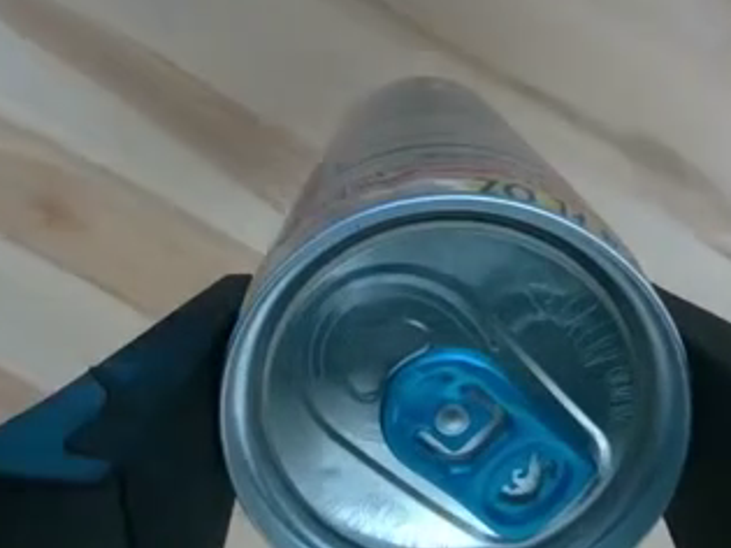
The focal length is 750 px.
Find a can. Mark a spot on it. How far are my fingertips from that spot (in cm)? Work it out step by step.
Where the fingertips would meet: pixel (435, 310), depth ≈ 11.0 cm
Can: pixel (456, 388), depth ≈ 8.6 cm
Ahead = object depth − fingertip depth = 8.6 − 11.0 = -2.4 cm
Right of the fingertips ≈ 0.0 cm
Down from the fingertips ≈ 0.5 cm
Straight-line distance = √(ahead² + right² + down²) = √((-2.4)² + 0.0² + 0.5²) = 2.5 cm
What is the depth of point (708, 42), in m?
0.27
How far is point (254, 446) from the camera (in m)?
0.09
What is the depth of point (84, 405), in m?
0.07
